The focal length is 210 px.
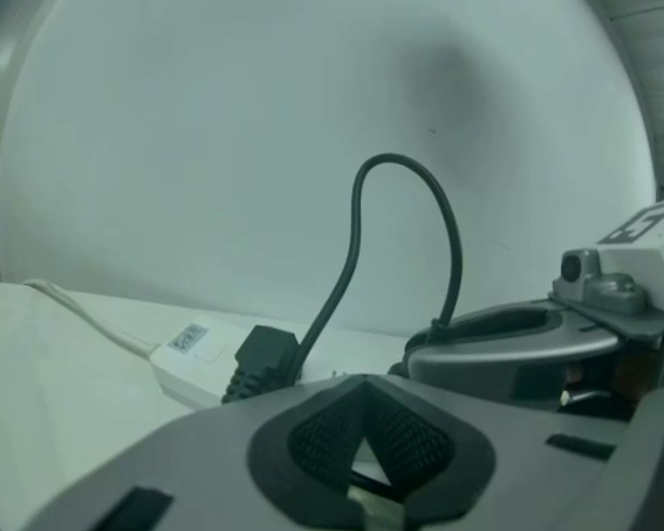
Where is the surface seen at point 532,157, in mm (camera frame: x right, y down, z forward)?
(260, -152, 183)

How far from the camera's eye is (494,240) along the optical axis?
0.219m

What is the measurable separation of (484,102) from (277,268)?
0.326 meters

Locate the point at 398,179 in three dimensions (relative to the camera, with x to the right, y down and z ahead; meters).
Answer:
(0.071, -0.096, 0.212)

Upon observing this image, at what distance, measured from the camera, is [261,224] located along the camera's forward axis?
0.250m

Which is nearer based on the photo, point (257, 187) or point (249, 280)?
point (257, 187)

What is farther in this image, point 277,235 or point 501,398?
point 277,235

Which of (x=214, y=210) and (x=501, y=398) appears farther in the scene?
(x=214, y=210)

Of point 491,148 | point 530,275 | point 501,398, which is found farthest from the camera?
point 530,275

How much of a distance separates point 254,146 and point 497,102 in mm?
293

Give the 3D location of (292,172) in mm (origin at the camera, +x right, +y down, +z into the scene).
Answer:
(-45, -104, 225)

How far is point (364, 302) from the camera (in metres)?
0.261

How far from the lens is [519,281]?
22.7 cm

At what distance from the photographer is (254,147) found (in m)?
0.220

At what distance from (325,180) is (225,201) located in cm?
13.0

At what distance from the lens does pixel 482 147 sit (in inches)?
7.29

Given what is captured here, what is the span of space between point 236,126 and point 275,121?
0.161ft

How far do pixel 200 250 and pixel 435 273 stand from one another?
1.041 ft

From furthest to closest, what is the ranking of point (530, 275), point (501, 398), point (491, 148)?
point (530, 275), point (491, 148), point (501, 398)

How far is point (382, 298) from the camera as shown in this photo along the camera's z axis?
0.836ft

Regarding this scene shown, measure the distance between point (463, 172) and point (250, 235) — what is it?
26.4 cm

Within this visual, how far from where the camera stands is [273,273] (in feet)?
0.884

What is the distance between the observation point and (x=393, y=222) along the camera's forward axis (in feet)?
0.739
